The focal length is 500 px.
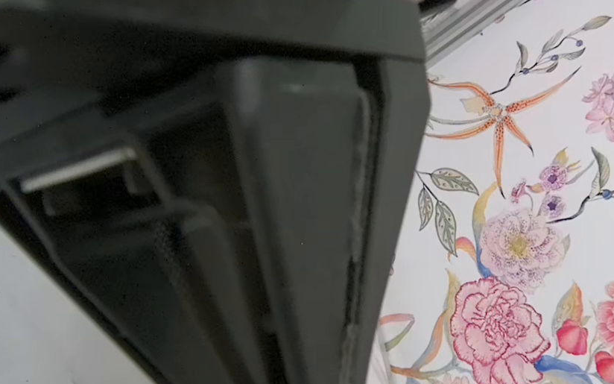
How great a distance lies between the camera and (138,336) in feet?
0.299

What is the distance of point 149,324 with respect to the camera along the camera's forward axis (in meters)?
0.093

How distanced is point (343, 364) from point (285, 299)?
0.077 ft

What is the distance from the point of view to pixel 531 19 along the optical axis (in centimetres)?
75.9

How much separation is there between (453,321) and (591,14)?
46.9 centimetres

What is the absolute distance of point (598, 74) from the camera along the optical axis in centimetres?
66.4

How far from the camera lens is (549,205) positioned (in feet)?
2.156

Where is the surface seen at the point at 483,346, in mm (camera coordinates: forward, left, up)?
(660, -249, -204)

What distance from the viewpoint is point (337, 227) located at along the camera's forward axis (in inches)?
2.88

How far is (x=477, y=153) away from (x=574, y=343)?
0.304 metres

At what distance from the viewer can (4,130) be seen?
0.271 feet

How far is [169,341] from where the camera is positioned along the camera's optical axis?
0.306ft

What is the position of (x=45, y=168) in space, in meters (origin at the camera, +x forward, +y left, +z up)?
(0.079, 0.036, 0.002)

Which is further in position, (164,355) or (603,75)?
(603,75)

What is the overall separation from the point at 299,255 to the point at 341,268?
0.039 ft

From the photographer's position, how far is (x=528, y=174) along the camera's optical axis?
69.1 cm

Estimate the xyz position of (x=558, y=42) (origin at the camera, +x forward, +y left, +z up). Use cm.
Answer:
(71.9, -38.1, 21.0)

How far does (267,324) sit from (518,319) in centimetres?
65.8

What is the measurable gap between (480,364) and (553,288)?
143 millimetres
